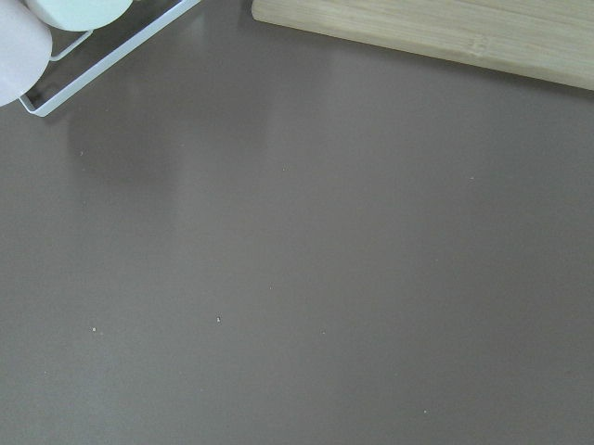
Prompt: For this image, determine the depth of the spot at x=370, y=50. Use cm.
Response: Looks like 37 cm.

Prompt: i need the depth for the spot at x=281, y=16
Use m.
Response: Somewhere near 0.35 m.

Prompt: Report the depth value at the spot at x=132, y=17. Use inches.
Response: Looks like 14 in.

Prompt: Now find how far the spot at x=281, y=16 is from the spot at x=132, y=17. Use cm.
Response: Close to 13 cm.

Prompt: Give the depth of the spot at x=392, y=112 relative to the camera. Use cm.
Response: Estimated at 37 cm.

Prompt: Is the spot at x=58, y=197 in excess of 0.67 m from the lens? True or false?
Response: False

